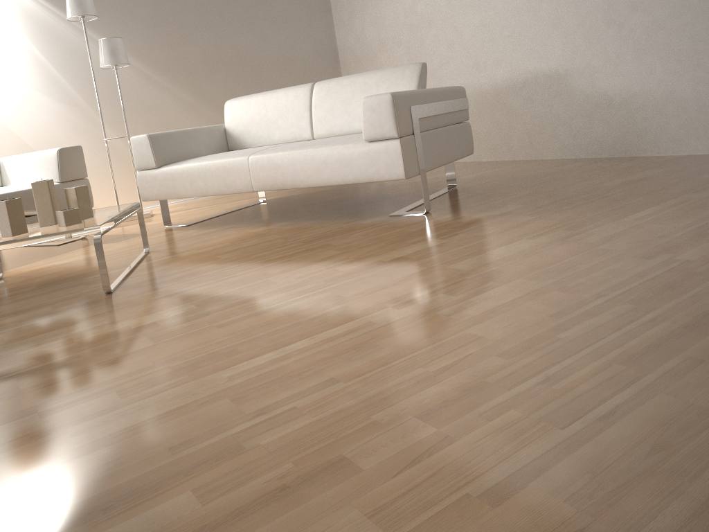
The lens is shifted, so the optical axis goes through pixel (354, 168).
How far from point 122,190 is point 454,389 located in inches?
173

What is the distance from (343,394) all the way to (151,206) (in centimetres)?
428

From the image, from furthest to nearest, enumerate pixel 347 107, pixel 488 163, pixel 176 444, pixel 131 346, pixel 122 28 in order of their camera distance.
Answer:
pixel 122 28 → pixel 488 163 → pixel 347 107 → pixel 131 346 → pixel 176 444

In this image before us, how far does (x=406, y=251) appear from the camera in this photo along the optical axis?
2153 mm

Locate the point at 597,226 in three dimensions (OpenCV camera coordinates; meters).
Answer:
(0.84, 0.20, 2.09)

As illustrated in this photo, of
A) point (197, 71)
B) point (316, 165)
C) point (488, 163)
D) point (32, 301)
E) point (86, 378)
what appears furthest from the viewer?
point (197, 71)

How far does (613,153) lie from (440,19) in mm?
1784

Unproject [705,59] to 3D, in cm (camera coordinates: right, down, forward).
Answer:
(187, -58, 324)

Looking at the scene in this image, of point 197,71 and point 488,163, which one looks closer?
point 488,163

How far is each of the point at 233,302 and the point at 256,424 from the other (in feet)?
2.66

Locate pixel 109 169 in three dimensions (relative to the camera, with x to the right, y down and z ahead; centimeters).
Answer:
(-197, 0, 487)

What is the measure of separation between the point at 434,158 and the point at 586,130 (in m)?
1.48

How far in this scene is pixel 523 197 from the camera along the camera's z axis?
2869mm

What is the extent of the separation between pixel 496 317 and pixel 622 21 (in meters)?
2.81

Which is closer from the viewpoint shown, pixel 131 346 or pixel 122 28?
pixel 131 346

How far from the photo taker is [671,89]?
3.41m

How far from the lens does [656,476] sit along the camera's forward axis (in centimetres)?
76

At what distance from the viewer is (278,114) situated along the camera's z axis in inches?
148

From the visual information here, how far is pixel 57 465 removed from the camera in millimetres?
1015

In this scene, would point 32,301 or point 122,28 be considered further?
point 122,28

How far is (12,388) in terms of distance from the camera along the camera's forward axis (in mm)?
1404

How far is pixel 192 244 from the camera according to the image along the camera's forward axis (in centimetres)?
296

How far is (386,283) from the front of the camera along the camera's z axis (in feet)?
5.86
